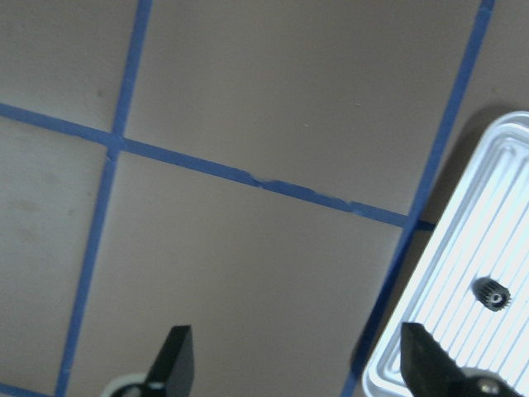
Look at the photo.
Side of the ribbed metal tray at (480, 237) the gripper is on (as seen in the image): left
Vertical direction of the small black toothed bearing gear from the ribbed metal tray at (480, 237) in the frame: down
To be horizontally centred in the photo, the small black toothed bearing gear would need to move left.
